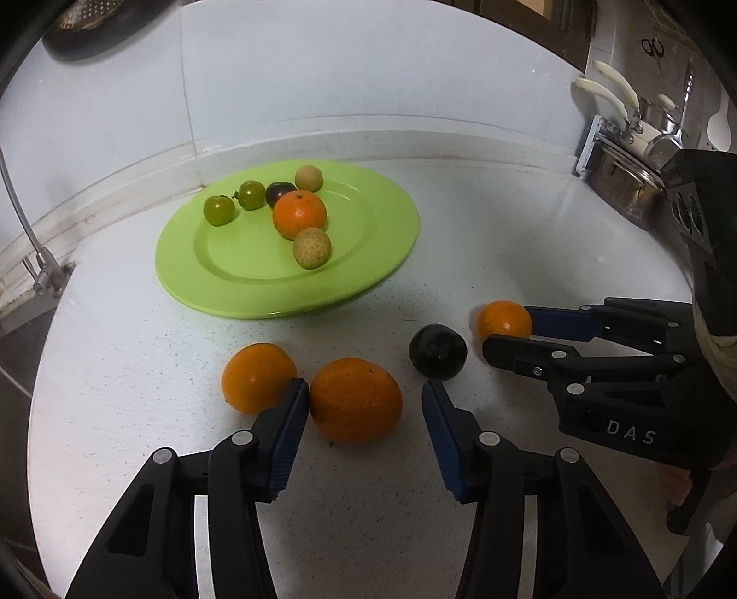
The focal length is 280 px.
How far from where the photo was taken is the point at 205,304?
0.147 metres

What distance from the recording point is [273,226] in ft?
0.715

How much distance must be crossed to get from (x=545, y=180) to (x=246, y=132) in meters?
0.467

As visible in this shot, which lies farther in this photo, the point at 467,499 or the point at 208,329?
the point at 208,329

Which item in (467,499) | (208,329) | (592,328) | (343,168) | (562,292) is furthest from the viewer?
(343,168)

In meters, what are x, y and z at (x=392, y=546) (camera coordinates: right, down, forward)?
(0.012, 0.103, 0.093)

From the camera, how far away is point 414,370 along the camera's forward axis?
0.150 meters

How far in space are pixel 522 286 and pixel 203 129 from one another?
0.365 m

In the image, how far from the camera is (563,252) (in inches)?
9.39

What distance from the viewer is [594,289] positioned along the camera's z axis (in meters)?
0.208

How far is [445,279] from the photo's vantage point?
0.197 meters

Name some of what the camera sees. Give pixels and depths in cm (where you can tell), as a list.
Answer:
- metal pot (631,184)
- dark plum (438,352): 13.2 cm
- green plate (368,257): 18.4 cm

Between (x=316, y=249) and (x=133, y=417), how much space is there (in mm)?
157

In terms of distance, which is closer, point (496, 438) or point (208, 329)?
point (496, 438)

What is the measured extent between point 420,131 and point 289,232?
25.8cm

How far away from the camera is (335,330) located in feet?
0.540

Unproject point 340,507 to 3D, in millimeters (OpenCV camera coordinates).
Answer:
(-11, 87, 104)

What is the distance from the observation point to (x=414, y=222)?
8.13 inches
